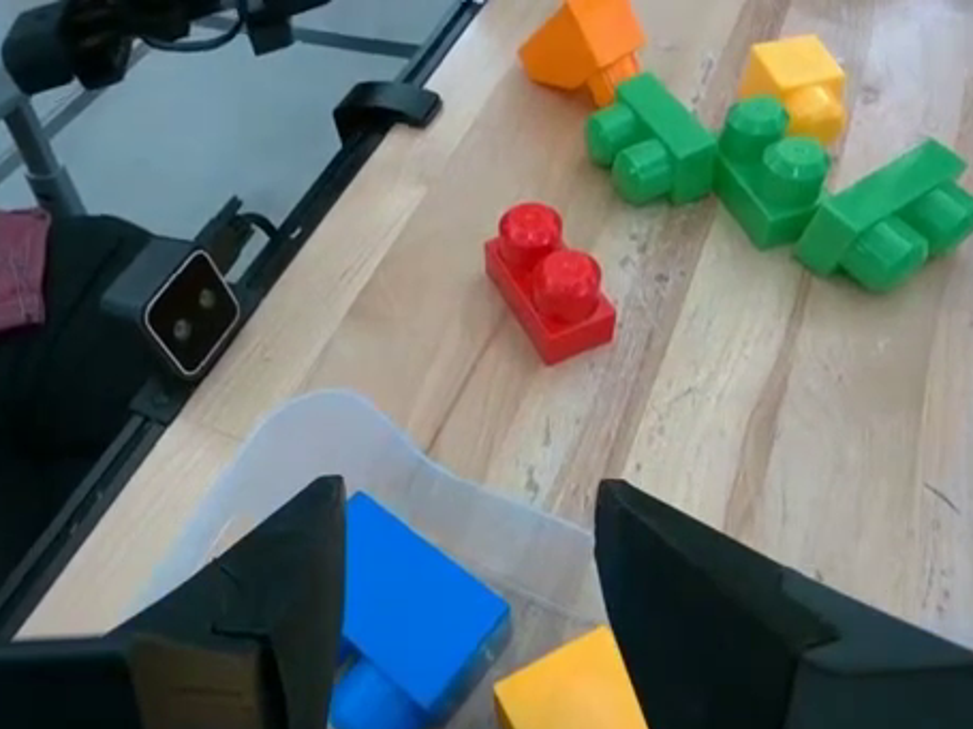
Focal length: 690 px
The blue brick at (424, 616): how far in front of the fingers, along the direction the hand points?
roughly 7.1 cm
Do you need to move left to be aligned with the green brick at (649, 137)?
no
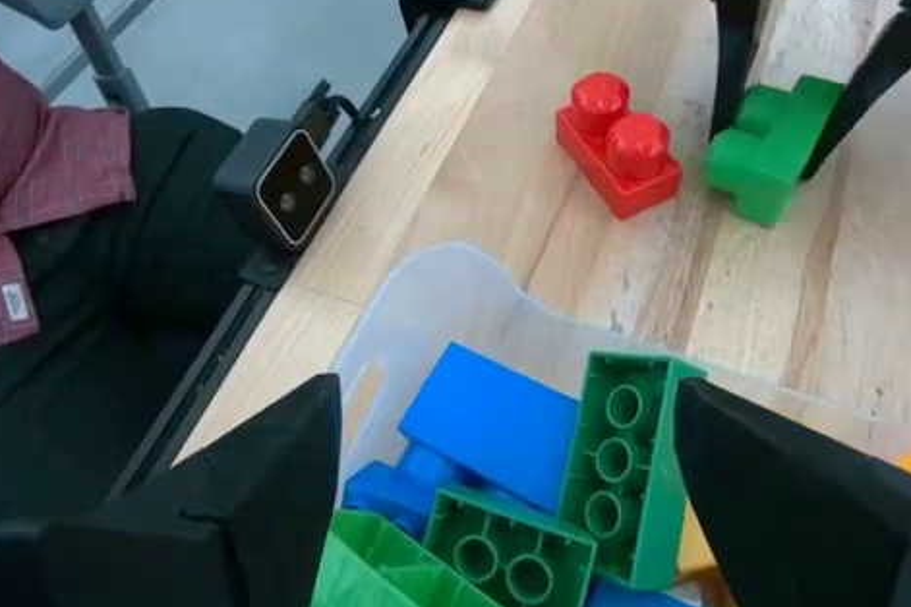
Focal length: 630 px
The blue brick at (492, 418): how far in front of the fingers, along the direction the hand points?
roughly 9.0 cm
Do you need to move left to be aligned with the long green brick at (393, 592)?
yes
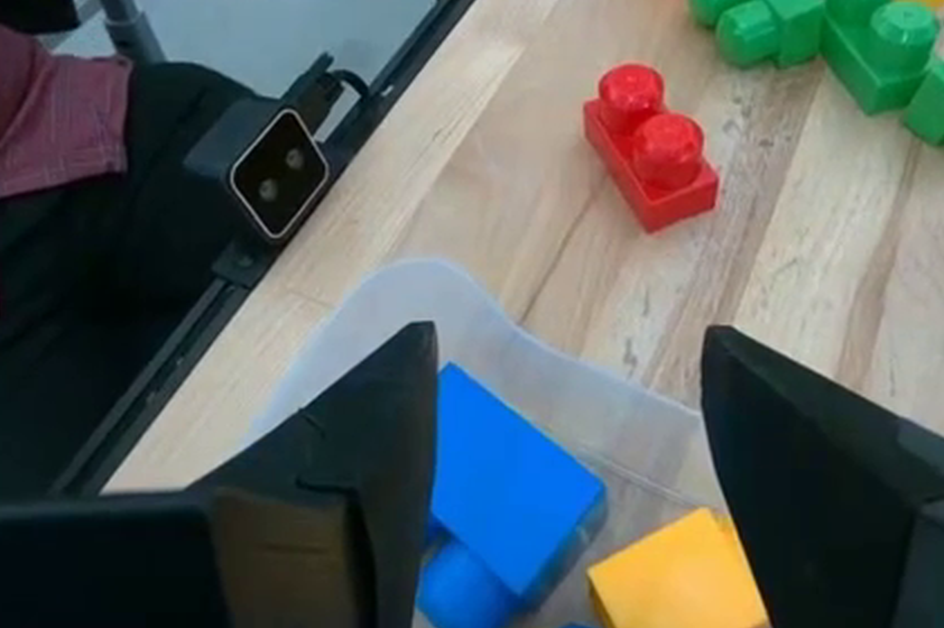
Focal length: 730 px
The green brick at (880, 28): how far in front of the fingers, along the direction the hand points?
roughly 20.8 cm
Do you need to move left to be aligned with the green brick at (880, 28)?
no
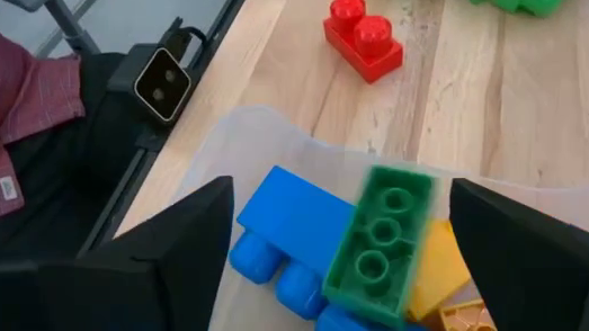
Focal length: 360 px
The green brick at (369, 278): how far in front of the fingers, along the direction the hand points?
roughly 2.2 cm
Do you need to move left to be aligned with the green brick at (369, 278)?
no
